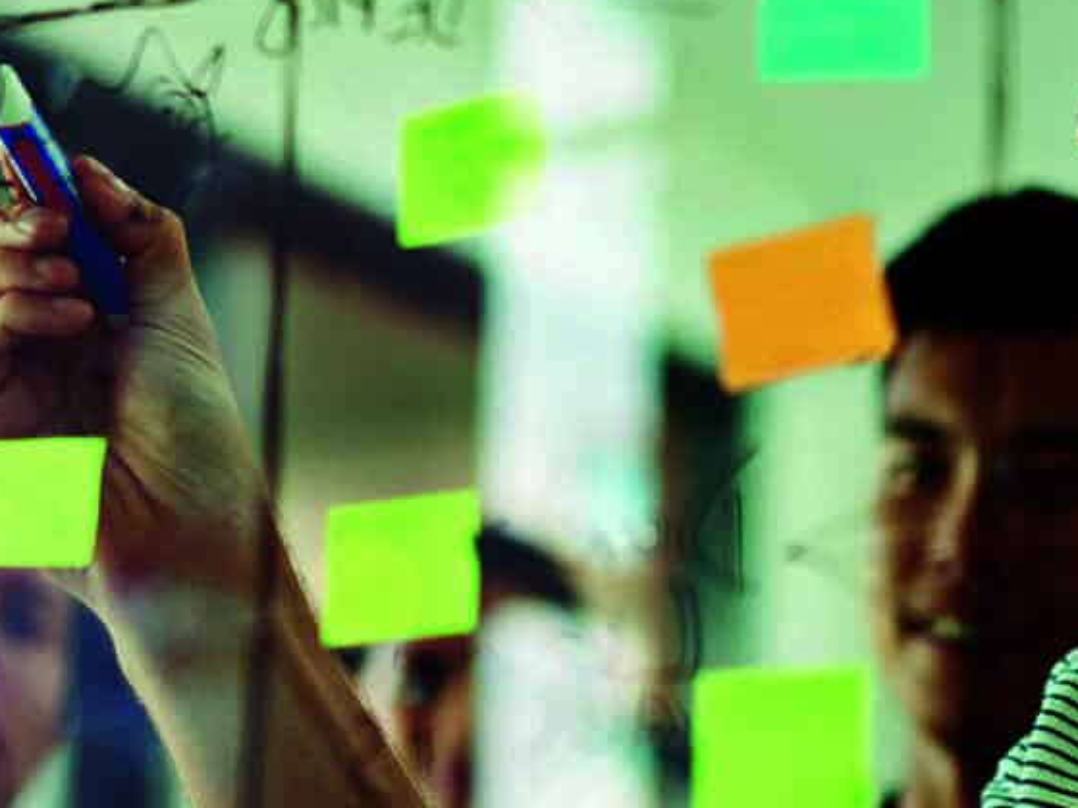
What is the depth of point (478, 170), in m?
1.10
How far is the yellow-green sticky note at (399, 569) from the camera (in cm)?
109.2
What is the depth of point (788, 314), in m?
1.02
